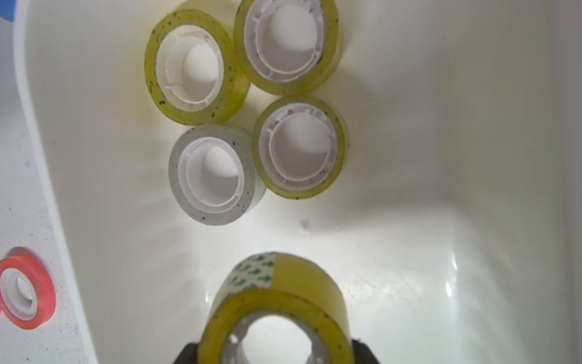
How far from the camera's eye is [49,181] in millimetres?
111

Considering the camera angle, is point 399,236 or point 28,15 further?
point 399,236

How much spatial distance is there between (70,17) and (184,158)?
6.9cm

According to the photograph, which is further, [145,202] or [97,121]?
[145,202]

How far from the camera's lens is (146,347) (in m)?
0.142

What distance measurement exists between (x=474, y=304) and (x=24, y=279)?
28.7 centimetres

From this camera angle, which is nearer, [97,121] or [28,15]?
[28,15]

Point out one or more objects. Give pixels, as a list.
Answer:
- yellowish transparent tape roll (288,281)

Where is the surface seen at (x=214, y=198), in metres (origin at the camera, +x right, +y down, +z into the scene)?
(-0.040, 0.008, 0.154)

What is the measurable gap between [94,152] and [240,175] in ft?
0.211

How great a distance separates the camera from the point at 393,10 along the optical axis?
132mm

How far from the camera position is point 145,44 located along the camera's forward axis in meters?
0.145

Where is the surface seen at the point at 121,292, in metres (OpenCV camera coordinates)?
(-0.077, 0.047, 0.133)

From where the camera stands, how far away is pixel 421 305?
15.1cm

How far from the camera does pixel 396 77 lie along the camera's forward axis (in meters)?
0.136

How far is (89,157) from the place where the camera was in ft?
0.413

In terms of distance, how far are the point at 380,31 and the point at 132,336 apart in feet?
0.550

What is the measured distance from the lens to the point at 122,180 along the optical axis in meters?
0.140
